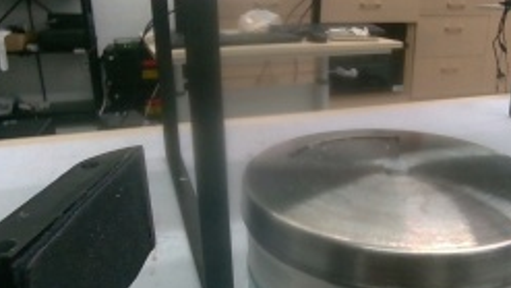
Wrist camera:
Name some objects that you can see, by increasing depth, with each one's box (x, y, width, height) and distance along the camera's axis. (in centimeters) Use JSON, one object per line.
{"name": "wooden drawer cabinet", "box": [416, 15, 74, 43], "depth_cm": 291.6}
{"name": "wooden drawer cabinet", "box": [412, 56, 82, 43], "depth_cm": 305.0}

